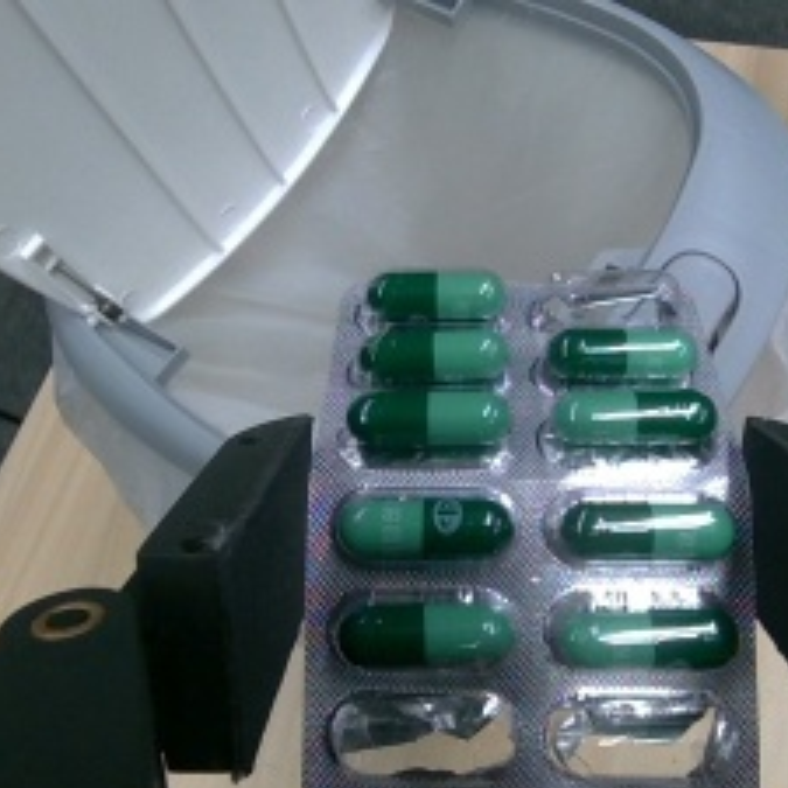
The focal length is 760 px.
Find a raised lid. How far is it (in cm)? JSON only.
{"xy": [47, 120], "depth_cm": 18.7}
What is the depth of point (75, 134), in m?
0.195
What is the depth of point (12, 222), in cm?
19.1
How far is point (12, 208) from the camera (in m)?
0.189
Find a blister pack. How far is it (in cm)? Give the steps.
Position in the image: (530, 548)
Endpoints: (306, 553), (751, 553)
Apparent span = 751 - 306 = 445 px
Actual span ~ 4.9 cm
Distance = focal length * actual span / apparent span = 760 * 4.9 / 445 = 8.4 cm
